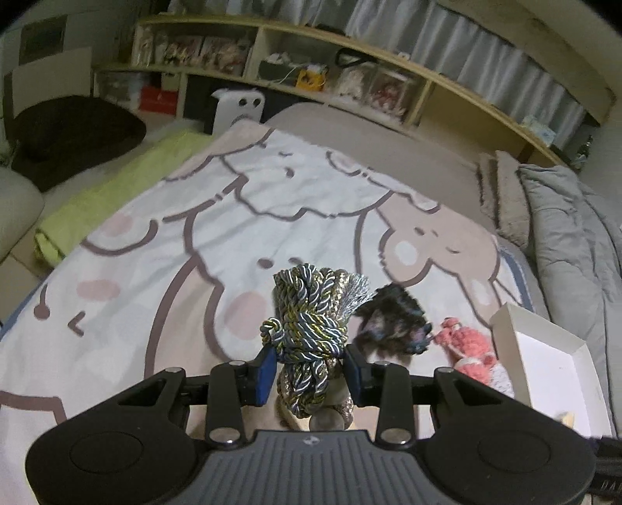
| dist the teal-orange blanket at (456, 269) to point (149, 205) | not visible |
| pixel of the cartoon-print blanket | (156, 240) |
